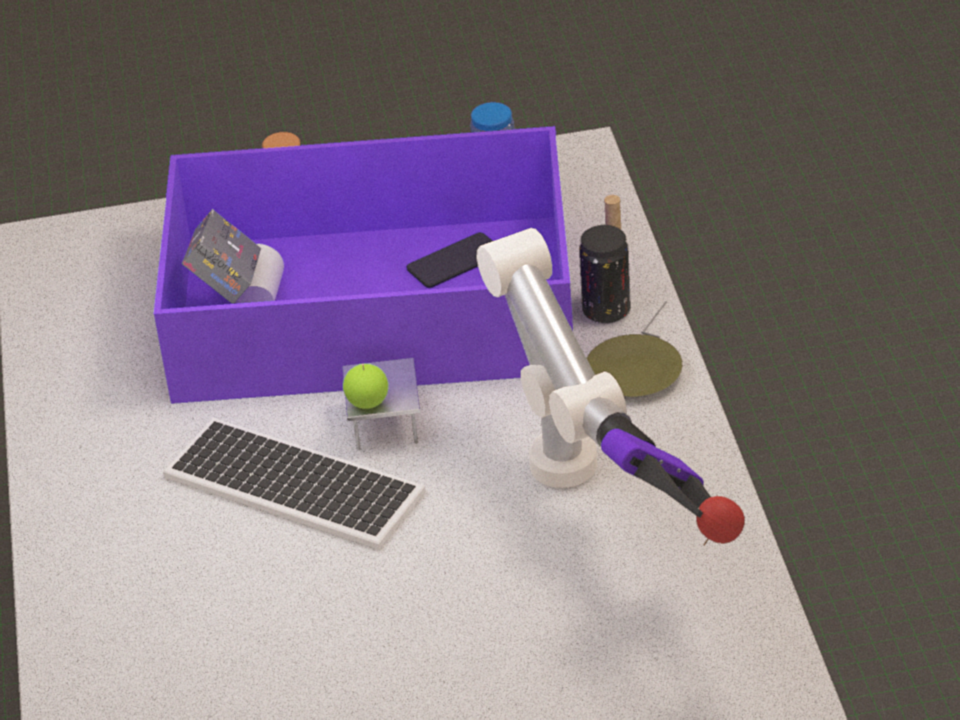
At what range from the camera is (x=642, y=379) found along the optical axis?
3706 millimetres

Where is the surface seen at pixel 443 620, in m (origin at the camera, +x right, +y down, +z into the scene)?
(-0.048, 0.345, 3.356)

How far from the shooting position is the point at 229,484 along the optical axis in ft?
11.713

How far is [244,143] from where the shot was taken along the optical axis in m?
5.570

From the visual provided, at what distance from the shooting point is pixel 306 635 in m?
3.352

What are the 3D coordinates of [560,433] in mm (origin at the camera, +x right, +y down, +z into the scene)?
(108, 98, 3386)

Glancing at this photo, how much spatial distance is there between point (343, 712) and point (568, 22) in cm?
292.5

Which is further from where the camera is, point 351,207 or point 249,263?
point 351,207

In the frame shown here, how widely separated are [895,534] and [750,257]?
33.52 inches

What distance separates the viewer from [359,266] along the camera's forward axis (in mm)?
3968

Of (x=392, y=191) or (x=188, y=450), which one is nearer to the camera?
(x=188, y=450)

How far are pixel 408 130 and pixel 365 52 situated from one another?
34.6 centimetres

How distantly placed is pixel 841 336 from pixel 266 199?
1402 mm

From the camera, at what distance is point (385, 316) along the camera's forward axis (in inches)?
143.81

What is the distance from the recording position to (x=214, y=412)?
372.1 cm

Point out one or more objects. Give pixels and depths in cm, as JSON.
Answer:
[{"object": "plate", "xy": [637, 363], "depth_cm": 373.5}, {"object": "keyboard", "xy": [295, 482], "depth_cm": 356.4}]

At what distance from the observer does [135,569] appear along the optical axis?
136.74 inches

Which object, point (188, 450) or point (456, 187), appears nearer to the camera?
point (188, 450)
